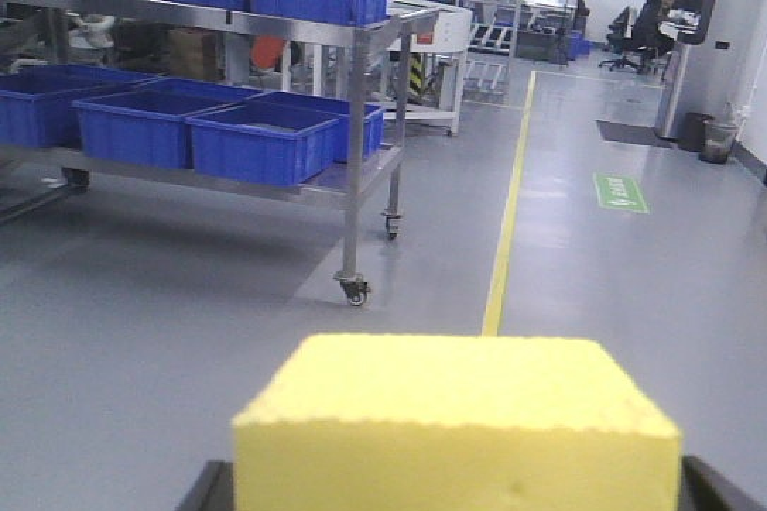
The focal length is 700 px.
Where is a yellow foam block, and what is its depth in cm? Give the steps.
Location: (452, 510)
Edge pixels: (235, 505), (675, 505)
Span in the image = 675 - 235 = 440 px
Real span ≈ 5.0 cm
Distance = focal length * real span / span in the image = 700 * 5.0 / 440 = 8.0 cm
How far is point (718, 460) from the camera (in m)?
1.799
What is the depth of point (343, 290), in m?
2.299
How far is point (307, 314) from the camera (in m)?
2.252
